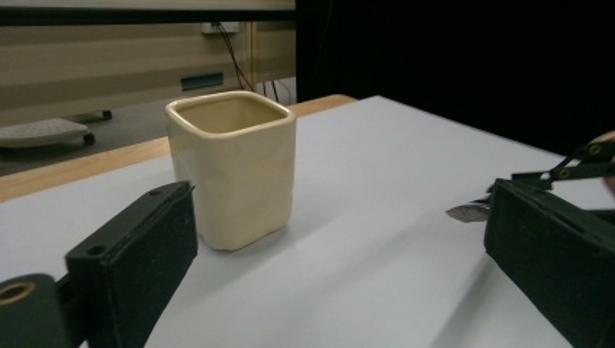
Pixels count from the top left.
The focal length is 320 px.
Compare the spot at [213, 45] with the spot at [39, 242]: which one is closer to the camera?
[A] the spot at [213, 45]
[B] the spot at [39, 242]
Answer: B
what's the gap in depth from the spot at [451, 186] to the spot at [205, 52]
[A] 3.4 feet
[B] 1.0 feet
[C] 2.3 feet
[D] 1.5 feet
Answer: A
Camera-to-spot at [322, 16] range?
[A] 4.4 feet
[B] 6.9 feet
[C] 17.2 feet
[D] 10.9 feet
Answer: A
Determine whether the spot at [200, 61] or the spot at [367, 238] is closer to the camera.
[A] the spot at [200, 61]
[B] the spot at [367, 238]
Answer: B
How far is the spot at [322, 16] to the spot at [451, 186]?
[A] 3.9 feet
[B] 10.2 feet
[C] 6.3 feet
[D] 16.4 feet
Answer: A
